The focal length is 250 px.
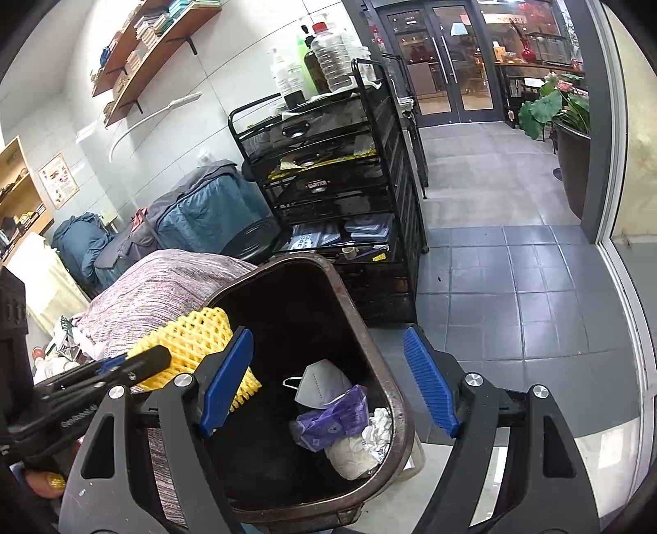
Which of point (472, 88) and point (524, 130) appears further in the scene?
point (472, 88)

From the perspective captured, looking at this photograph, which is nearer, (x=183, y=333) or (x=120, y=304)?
(x=183, y=333)

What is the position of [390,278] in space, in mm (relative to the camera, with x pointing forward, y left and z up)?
(739, -179, -39)

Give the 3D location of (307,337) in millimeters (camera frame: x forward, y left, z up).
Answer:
(411, 37, -121)

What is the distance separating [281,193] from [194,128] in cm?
96.2

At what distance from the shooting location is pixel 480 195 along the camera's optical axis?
1.482 m

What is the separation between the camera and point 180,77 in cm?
87.7

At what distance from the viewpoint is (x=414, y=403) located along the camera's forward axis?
69.2 centimetres

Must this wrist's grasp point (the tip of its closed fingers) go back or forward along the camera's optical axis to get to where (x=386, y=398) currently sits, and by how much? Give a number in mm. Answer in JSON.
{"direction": "forward", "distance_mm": 33}

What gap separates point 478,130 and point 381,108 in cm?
305.8

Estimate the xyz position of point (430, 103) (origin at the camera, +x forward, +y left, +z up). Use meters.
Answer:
(3.052, -1.528, 2.464)

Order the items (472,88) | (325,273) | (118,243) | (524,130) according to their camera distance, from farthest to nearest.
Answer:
(472,88)
(118,243)
(524,130)
(325,273)

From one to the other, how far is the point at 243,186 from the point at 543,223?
65.29 inches

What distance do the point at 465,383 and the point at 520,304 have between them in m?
1.018

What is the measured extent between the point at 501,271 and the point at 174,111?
1.903 meters

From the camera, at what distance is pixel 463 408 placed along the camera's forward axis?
6.4cm

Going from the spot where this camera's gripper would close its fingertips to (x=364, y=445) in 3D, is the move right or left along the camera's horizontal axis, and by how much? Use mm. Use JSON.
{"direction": "right", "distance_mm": 56}

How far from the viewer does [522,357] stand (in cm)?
64.4

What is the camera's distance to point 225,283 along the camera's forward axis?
1.314 feet

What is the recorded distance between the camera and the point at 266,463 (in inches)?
10.75

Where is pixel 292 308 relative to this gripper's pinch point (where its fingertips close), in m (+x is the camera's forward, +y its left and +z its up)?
(0.241, 0.056, -0.027)

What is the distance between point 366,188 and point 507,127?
3.345 m

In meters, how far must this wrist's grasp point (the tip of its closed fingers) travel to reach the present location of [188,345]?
0.114

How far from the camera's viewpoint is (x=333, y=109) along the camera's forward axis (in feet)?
1.452

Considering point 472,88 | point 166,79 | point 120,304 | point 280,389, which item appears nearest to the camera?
point 120,304

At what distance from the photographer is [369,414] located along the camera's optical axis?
382 millimetres

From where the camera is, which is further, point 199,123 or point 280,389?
point 199,123
